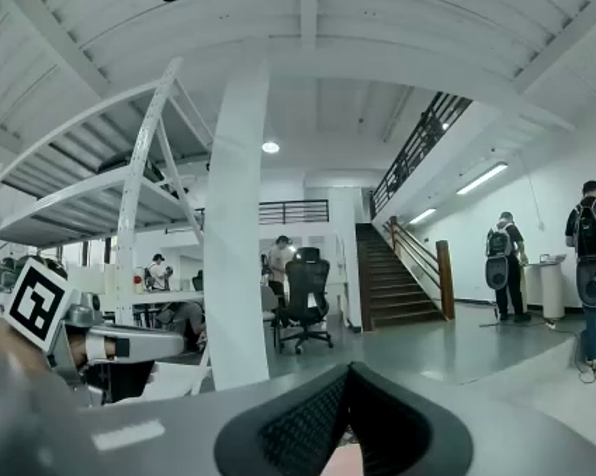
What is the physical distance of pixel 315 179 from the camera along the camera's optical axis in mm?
7155

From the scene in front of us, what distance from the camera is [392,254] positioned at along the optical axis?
4563mm

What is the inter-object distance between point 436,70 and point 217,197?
1840 millimetres

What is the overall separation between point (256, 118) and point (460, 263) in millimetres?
4600

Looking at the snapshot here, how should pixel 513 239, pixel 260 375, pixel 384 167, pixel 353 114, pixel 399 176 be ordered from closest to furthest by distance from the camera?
pixel 260 375 < pixel 513 239 < pixel 399 176 < pixel 353 114 < pixel 384 167

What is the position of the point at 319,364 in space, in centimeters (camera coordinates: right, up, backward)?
(15.5, -114.3, -172.0)

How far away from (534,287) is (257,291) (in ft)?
11.81

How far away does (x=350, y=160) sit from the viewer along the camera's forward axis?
6.86 meters

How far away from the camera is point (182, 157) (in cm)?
132.4

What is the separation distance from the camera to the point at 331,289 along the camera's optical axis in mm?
3261

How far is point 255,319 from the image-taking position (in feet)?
3.57

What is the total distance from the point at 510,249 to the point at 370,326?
2.18 m

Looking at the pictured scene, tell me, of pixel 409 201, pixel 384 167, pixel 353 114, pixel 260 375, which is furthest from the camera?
pixel 384 167

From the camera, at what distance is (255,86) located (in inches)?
49.67

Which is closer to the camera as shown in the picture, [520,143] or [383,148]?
[520,143]

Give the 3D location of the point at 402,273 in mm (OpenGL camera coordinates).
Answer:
(2067, -687, -3812)

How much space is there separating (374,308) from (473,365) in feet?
6.48

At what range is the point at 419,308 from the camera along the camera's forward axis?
283.3 cm

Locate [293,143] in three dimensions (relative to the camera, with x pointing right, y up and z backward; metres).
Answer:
(-0.245, 3.176, -7.055)

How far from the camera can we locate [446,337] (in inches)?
69.55

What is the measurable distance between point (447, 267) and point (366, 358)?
79.30 inches
